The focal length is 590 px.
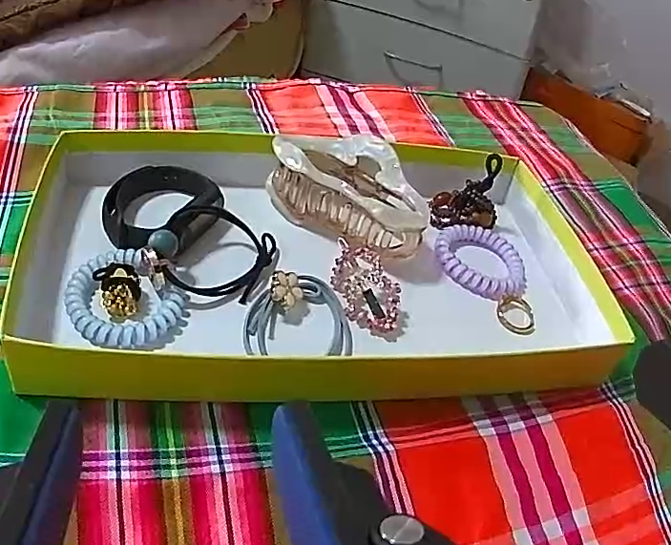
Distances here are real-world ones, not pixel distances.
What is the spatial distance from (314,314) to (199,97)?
8.14 inches

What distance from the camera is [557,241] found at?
32.4 centimetres

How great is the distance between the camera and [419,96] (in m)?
0.46

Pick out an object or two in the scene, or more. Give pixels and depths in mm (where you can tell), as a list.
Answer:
- black band (159, 198)
- pale blue coil tie (126, 312)
- pink rhinestone clip (369, 288): 284 mm
- purple coil tie (481, 264)
- gold ring (517, 317)
- grey nightstand (431, 2): 889 mm

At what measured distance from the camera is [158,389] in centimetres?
21.1

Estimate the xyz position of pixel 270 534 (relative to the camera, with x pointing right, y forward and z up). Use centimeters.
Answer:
(-1.9, 19.0, -9.1)

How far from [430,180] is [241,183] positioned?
0.381 ft

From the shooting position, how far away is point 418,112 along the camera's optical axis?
444 mm

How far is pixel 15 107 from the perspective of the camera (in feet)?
1.12

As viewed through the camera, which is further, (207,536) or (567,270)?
(567,270)

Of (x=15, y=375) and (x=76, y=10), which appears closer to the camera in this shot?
(x=15, y=375)

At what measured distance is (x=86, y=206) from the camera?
28.8 centimetres

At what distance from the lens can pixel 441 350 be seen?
271mm

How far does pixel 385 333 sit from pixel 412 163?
12.2 centimetres

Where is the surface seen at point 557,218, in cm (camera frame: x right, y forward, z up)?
(13.2, 32.6, 3.0)

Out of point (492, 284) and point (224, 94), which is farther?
point (224, 94)

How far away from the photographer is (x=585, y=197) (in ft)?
1.35
